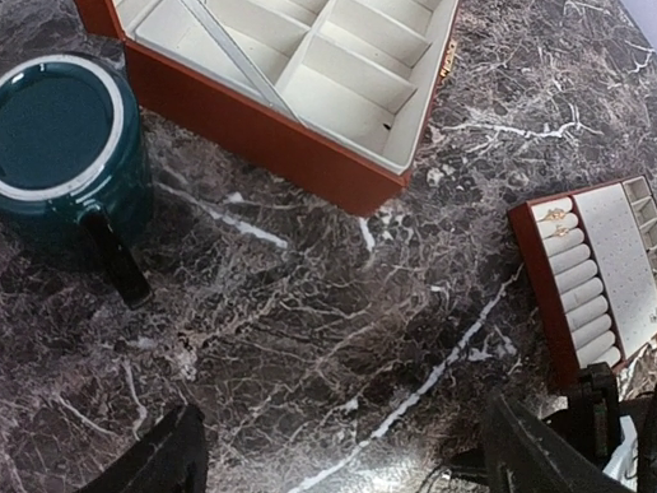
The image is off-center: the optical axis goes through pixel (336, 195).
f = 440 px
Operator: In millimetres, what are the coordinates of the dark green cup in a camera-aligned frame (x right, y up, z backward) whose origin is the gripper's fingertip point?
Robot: -111, 66, -54
